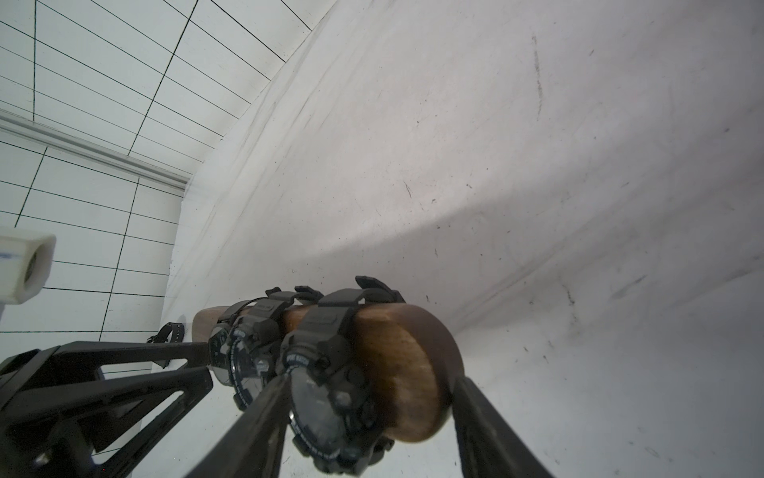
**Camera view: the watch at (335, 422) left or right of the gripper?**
Left

